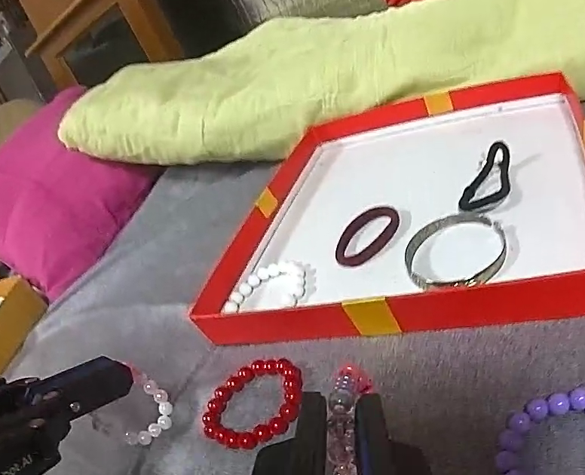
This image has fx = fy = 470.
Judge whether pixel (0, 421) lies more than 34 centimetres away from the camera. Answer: nope
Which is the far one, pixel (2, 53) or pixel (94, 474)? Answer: pixel (2, 53)
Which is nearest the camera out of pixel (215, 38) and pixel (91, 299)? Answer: pixel (91, 299)
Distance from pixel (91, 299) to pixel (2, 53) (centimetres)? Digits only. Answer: 450.2
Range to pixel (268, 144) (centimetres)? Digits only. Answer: 50.2
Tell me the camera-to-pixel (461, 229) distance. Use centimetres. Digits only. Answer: 27.5
